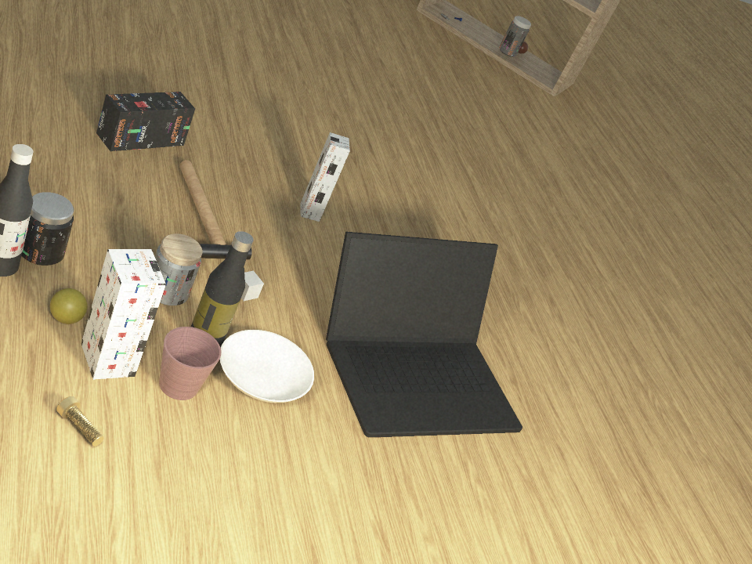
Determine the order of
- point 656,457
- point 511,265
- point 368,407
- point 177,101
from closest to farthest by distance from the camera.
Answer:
point 368,407
point 656,457
point 177,101
point 511,265

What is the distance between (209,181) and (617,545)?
1.054m

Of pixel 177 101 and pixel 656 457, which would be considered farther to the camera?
pixel 177 101

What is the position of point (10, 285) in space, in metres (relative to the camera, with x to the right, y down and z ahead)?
(-0.589, 0.006, 1.603)

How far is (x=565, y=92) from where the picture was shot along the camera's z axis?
3.145 metres

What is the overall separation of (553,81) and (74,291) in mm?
1986

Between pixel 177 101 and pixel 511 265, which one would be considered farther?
pixel 511 265

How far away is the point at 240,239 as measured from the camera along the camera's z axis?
153.4cm

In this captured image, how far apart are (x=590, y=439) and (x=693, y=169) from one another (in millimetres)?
1474

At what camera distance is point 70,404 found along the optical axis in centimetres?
142.7

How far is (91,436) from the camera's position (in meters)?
1.411

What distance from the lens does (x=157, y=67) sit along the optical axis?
90.73 inches

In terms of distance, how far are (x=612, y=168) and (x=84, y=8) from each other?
1.485m

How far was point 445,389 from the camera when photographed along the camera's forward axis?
1.795m

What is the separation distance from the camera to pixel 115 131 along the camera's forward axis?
1.955 metres

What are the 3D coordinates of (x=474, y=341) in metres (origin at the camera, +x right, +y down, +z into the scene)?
(0.191, 0.117, 1.935)

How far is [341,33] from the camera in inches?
111.85
